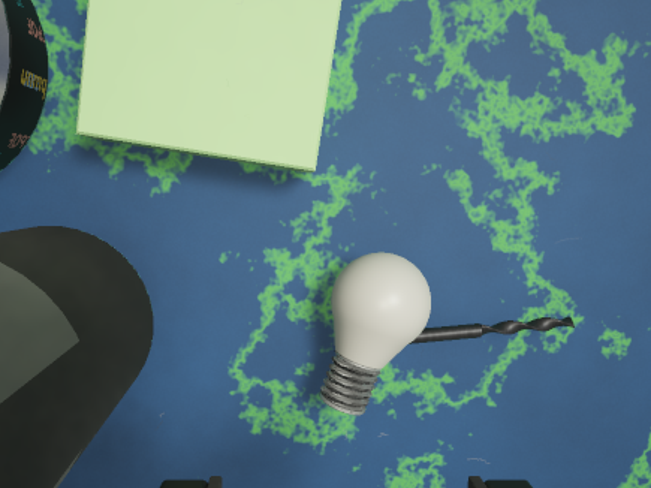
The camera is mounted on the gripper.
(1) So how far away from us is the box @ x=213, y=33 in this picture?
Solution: Somewhere near 6.3 inches.
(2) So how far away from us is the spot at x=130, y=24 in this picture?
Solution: Somewhere near 6.3 inches.
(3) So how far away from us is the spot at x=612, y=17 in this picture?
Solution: Somewhere near 7.8 inches.
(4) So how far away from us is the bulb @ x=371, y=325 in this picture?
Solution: Somewhere near 6.6 inches.
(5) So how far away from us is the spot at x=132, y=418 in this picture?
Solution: Somewhere near 7.7 inches.
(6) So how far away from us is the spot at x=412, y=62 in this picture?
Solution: Somewhere near 7.6 inches.
